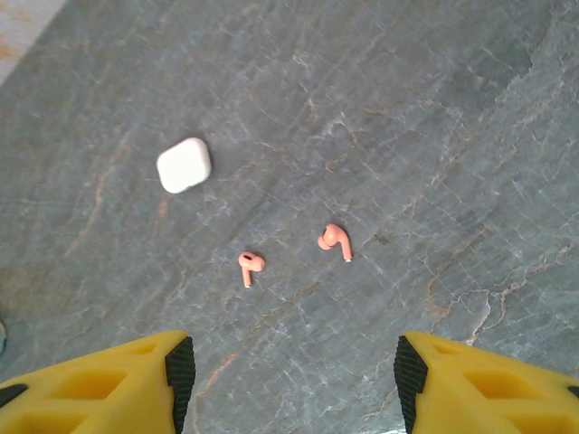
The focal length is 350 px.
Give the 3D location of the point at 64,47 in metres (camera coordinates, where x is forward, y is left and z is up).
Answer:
(0.474, 0.309, 0.226)

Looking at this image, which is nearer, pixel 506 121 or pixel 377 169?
pixel 506 121

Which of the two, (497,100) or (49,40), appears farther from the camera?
(49,40)

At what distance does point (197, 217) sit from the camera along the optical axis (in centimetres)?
35.7

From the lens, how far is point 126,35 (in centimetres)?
41.6

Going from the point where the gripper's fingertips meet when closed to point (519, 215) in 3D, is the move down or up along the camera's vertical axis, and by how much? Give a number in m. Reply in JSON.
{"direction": "up", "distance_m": 0.034}

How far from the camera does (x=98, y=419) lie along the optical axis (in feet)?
0.18

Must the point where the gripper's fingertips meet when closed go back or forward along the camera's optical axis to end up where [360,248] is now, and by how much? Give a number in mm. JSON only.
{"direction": "forward", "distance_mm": 185}

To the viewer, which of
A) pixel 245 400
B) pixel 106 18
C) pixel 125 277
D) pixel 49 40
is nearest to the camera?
pixel 245 400

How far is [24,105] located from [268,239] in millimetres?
462

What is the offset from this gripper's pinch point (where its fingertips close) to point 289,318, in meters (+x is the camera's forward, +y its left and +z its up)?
(0.212, 0.004, -0.055)

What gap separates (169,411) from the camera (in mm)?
78

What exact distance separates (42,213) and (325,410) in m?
0.46

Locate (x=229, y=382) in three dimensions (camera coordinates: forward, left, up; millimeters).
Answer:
(333, 60, -160)

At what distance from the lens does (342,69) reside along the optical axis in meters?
0.29

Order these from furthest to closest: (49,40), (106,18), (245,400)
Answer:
1. (49,40)
2. (106,18)
3. (245,400)

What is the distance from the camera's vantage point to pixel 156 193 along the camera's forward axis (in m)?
0.39

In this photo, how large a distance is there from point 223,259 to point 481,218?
22.3cm

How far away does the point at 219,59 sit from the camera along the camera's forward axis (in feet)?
1.15

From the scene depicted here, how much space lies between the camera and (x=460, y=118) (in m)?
0.25

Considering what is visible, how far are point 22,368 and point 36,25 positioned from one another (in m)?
0.49

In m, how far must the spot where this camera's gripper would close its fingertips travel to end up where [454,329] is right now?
0.19

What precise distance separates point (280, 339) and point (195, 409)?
0.13m

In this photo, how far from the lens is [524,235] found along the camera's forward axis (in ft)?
0.75

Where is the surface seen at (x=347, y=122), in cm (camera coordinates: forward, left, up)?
(28.6, -4.4, 7.4)

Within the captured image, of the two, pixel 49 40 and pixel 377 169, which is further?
pixel 49 40

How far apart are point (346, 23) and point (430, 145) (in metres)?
0.12
